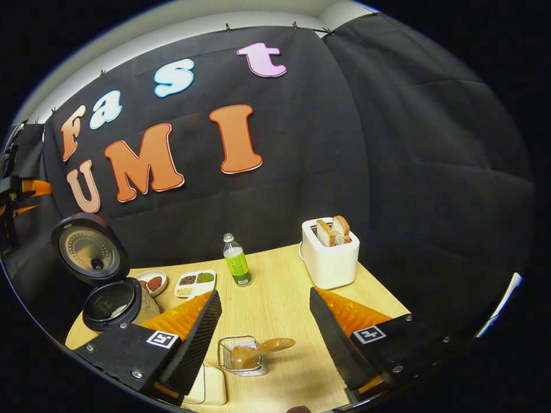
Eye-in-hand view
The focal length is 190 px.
- Need depth of the white toaster at (330, 254) from the camera. No need to be exact.
- About 16 inches.
- How far is the green bottle at (236, 267) to the small bowl at (154, 283)? No need to be exact.
- About 15 inches.
- Say the depth of the green bottle at (236, 267). No need to be exact.
- About 21 inches.
